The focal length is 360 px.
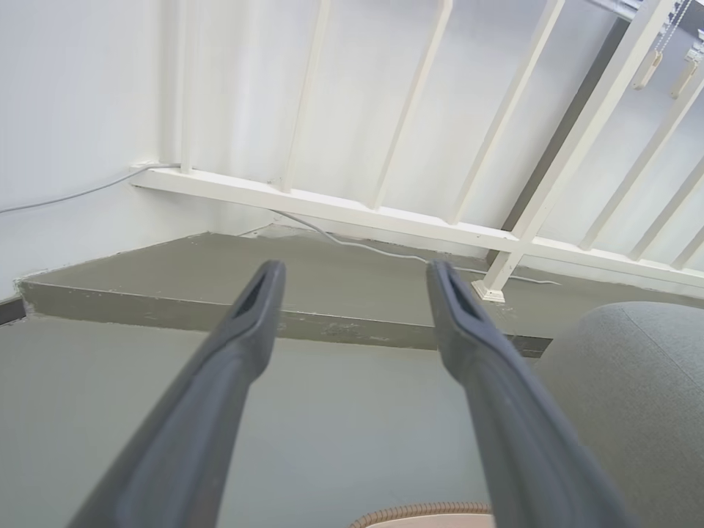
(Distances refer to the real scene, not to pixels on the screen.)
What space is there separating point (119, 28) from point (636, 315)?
903 mm

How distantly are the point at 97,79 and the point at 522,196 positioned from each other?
1.061 meters

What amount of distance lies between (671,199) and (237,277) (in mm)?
1125

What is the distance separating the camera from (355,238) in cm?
103.7

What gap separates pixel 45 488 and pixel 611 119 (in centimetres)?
132.9

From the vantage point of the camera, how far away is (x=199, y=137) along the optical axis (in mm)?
682

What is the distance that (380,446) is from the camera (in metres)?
0.614

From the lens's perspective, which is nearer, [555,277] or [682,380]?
[682,380]

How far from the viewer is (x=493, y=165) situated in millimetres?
1000

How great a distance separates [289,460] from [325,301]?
12.17 inches

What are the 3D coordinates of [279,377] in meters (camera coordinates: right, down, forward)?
(-0.135, 0.212, 0.670)

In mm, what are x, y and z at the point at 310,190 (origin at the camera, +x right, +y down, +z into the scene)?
(-113, -202, 967)

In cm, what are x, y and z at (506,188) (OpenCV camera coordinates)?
(45.4, -22.4, 105.5)

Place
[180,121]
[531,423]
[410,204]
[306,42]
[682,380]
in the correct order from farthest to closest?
[410,204]
[306,42]
[180,121]
[682,380]
[531,423]

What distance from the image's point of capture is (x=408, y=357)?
0.804 m

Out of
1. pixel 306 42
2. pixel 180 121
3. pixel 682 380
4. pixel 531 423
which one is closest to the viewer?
pixel 531 423

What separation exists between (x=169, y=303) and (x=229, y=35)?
504 millimetres

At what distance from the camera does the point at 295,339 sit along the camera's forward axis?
0.749m

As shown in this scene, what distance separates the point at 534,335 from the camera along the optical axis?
2.863 ft

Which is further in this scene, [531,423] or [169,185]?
[169,185]

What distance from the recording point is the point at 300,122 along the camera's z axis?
0.627 m

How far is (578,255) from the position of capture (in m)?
0.910

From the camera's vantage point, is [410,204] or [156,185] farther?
[410,204]
